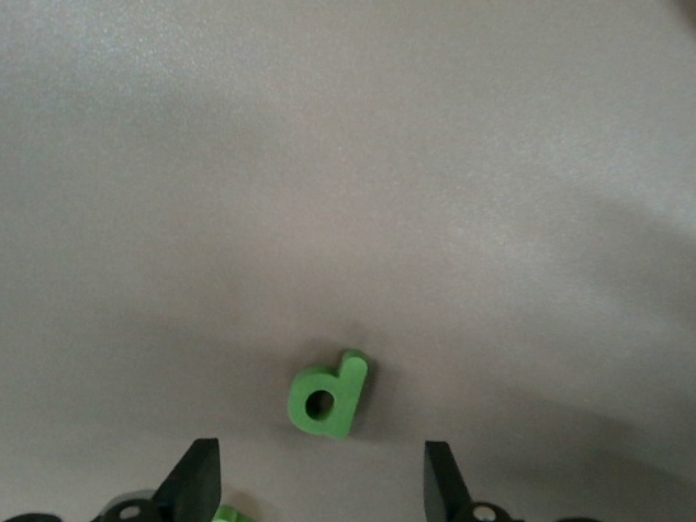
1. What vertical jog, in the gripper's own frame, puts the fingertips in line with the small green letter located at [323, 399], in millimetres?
up: 22 millimetres
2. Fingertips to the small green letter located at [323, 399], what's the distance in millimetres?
28 millimetres
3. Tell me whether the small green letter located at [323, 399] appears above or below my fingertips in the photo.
above
